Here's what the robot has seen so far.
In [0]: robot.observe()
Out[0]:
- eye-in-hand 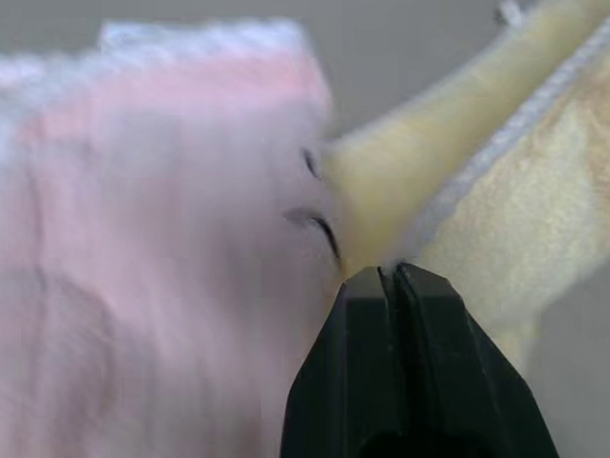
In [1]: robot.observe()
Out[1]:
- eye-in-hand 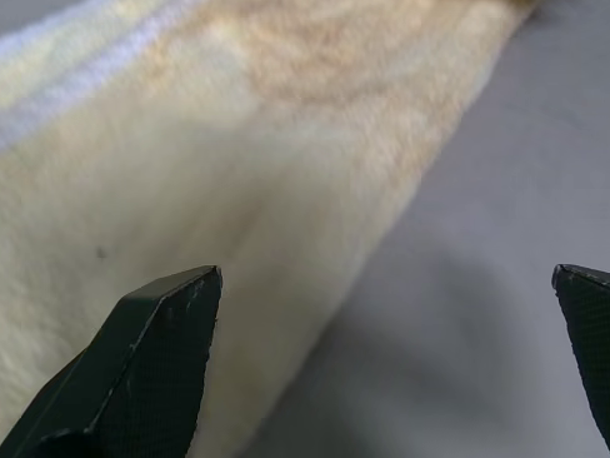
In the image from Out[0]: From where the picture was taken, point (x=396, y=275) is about 8.9 cm away.
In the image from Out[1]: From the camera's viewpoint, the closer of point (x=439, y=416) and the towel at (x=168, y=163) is point (x=439, y=416).
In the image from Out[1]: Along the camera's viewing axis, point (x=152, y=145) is 14.2 cm out.
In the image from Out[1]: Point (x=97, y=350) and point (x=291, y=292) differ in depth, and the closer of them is point (x=97, y=350).
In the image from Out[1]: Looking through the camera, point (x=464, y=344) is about 12.6 cm away.
